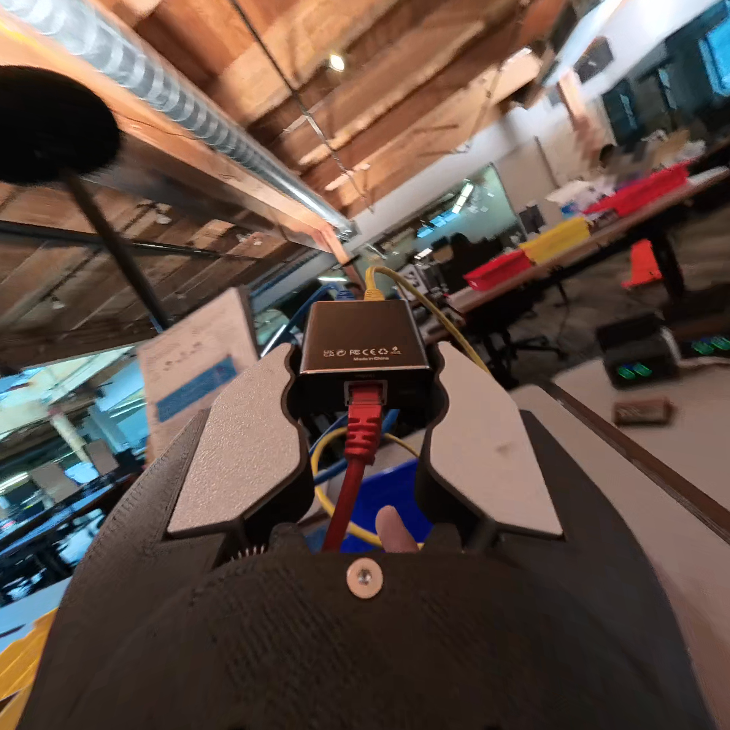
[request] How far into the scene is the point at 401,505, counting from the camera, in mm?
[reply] about 385 mm
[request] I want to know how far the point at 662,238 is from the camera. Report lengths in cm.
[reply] about 165.5 cm
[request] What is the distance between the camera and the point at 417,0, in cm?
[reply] about 312.3 cm
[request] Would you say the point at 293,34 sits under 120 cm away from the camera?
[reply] no
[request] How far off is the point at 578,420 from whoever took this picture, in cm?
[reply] about 44.1 cm
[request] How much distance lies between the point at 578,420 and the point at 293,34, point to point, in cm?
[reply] about 368.2 cm
